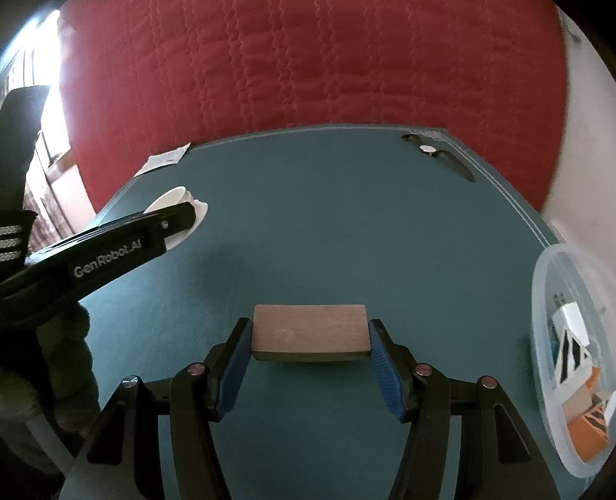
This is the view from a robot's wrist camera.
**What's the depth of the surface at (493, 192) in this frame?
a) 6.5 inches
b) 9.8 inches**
b

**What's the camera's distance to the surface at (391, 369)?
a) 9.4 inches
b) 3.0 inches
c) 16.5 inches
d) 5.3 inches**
b

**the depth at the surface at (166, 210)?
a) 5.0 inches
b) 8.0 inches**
a

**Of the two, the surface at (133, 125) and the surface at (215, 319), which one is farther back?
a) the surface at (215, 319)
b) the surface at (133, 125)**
b

